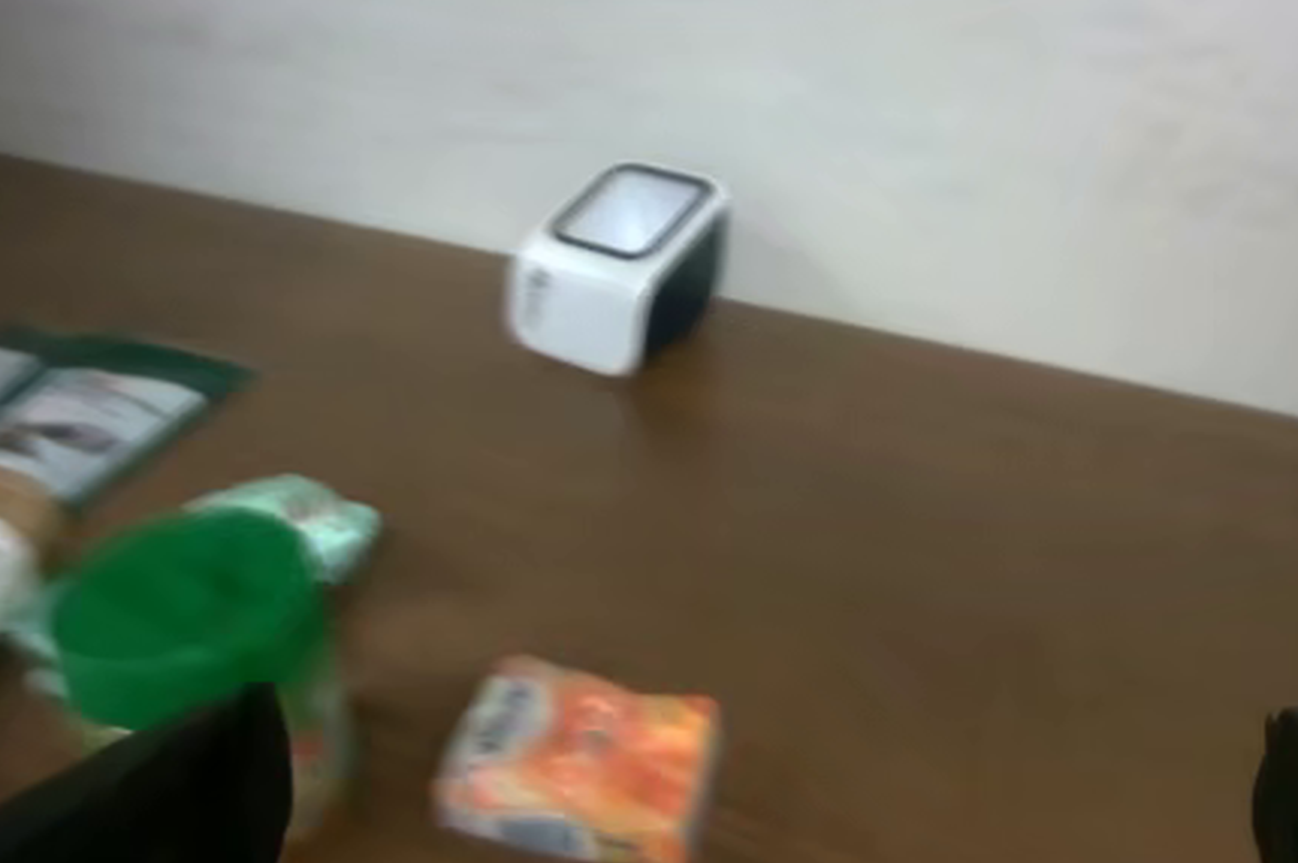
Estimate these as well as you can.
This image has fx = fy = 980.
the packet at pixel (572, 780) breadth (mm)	54
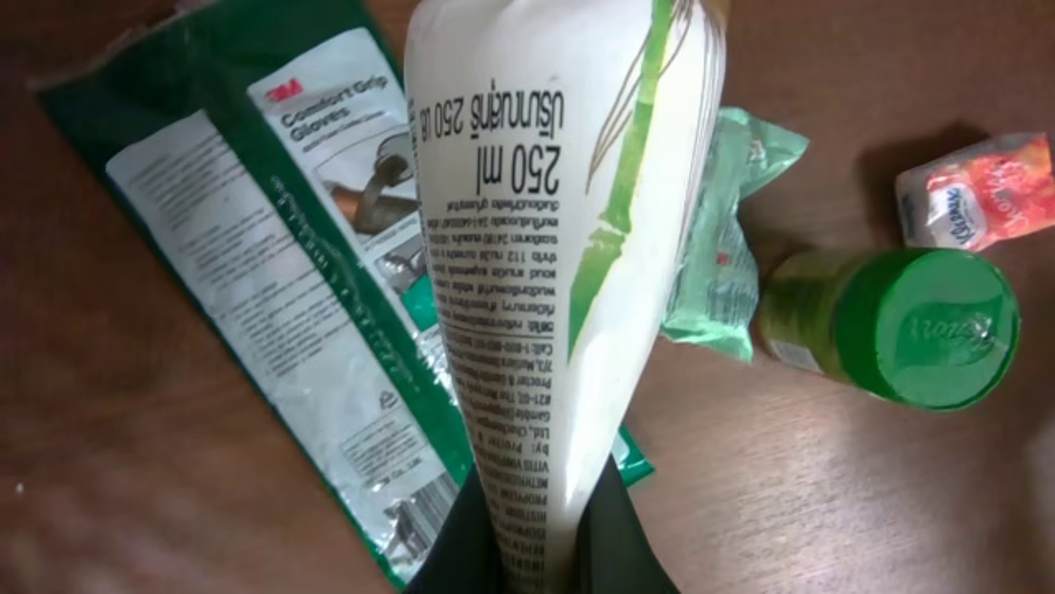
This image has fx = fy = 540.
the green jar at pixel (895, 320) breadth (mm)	60
